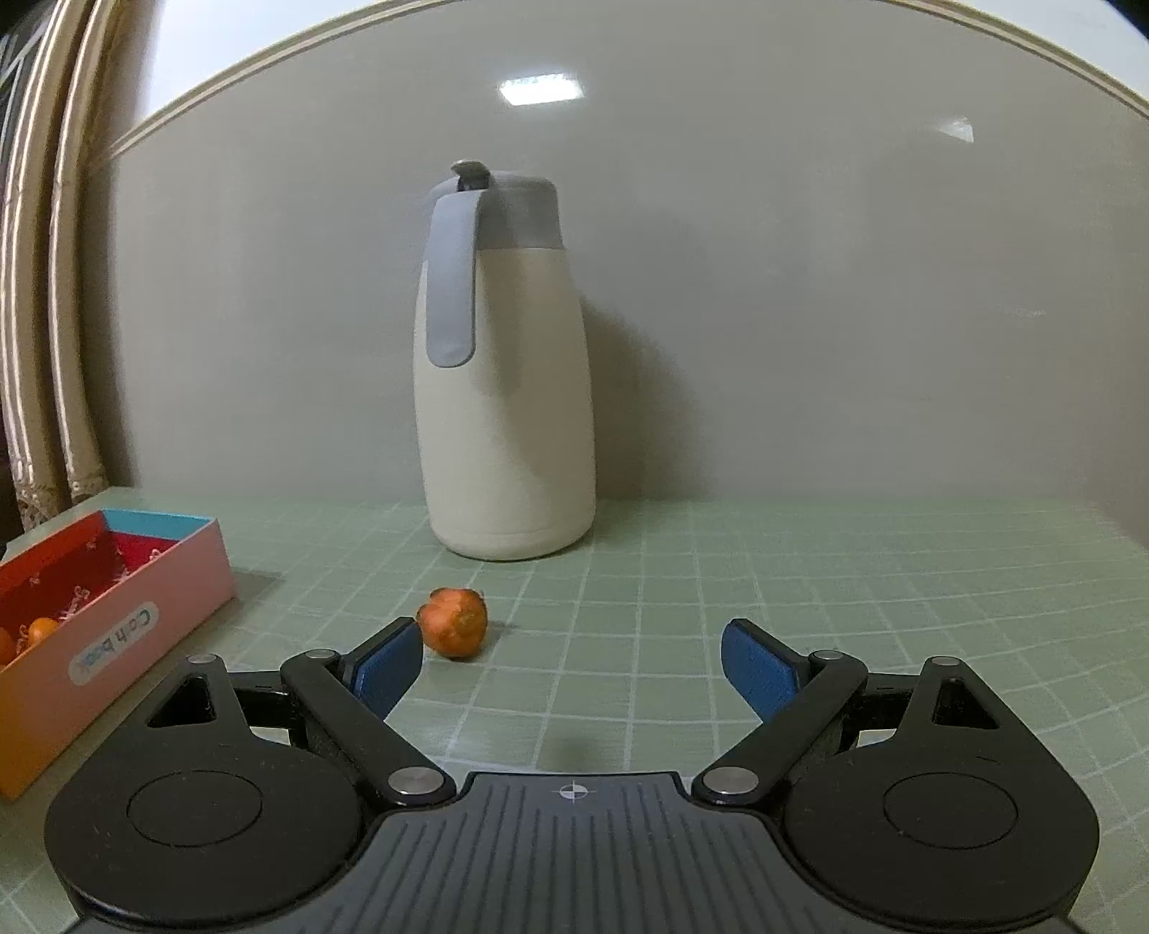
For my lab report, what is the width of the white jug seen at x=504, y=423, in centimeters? 11.7
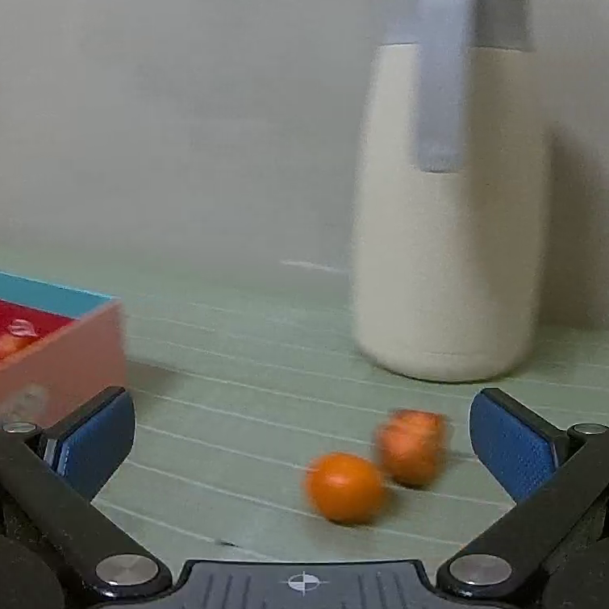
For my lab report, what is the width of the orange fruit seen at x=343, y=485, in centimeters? 3.4
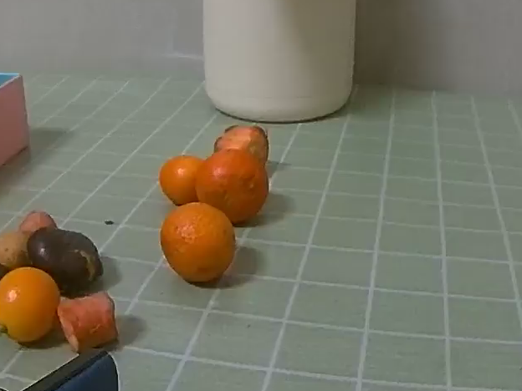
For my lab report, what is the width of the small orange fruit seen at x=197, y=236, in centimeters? 3.5
